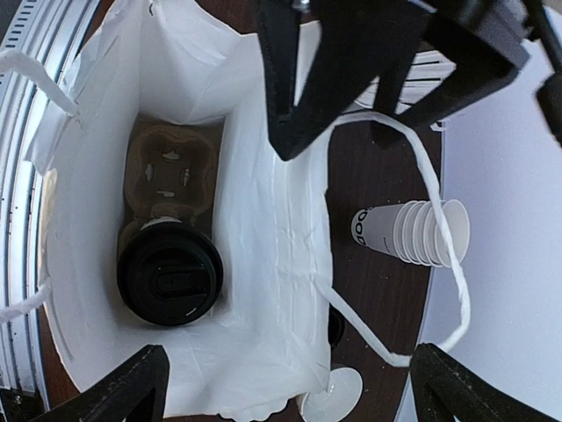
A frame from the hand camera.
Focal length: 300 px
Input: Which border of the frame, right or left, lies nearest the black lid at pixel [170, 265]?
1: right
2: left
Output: 2
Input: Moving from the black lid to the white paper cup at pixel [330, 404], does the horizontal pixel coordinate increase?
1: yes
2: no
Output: 1
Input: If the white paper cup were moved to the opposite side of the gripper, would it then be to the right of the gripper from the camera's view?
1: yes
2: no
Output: 2
